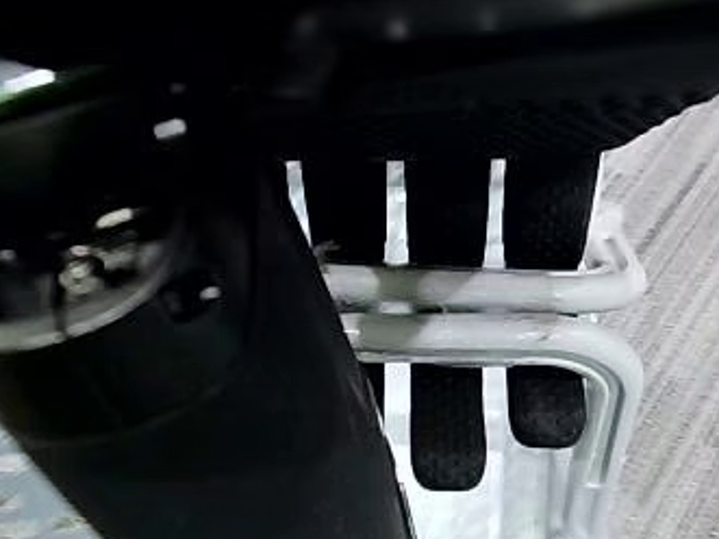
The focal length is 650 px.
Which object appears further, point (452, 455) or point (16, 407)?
point (452, 455)

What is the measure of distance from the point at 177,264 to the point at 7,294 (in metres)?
0.015

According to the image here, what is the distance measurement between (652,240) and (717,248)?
0.267 feet

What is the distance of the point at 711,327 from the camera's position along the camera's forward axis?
749 mm

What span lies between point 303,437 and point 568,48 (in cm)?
4.3

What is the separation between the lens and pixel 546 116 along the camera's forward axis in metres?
0.069

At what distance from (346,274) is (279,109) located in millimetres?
49

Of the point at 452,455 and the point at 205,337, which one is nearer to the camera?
the point at 205,337

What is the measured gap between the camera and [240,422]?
6.0 cm

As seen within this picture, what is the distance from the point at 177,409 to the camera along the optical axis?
0.056 m

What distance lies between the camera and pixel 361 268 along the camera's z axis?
0.109 meters

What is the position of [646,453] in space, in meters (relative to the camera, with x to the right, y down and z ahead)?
(0.305, 0.194, 0.660)

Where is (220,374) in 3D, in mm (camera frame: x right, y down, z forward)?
(-12, 9, 57)

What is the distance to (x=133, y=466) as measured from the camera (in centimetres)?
5.9

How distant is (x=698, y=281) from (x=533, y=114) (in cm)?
82.3

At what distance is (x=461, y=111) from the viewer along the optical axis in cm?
6.6

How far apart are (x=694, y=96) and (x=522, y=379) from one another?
5.9 centimetres

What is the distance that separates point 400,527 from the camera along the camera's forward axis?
0.088 metres

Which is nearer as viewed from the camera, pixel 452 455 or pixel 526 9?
pixel 526 9

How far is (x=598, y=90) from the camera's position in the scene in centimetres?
6.3

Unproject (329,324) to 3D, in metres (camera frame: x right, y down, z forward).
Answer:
(-0.003, 0.006, 0.069)
